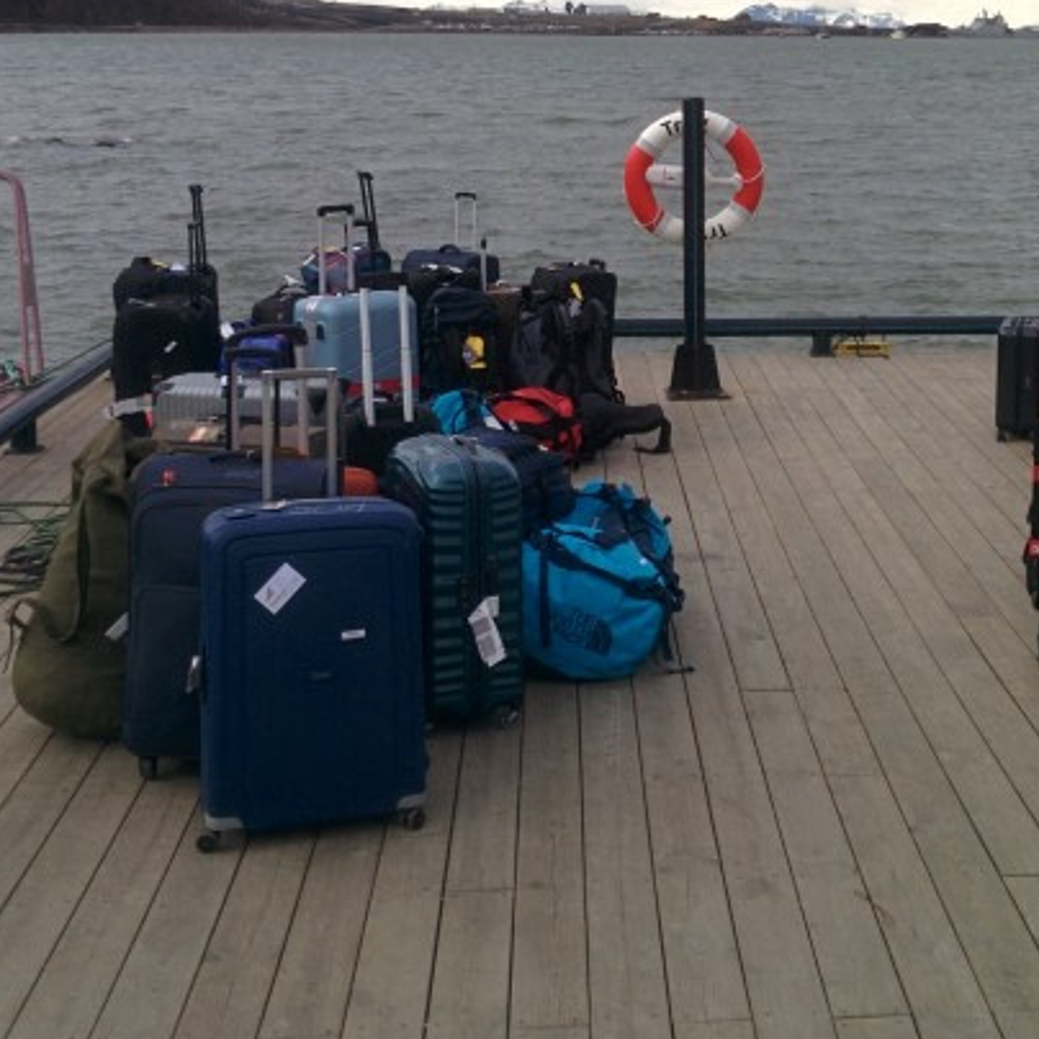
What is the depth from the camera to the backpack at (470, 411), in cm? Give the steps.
Edge pixels: (431, 415), (492, 407)
Physical size across the view ≈ 23.4 cm
Apparent size = √((492 − 431)² + (415 − 407)²) = 62 px
Focal length ≈ 1770 px
Depth = focal length × physical size ÷ apparent size = 1770 × 23.4 ÷ 62 = 668.0 cm
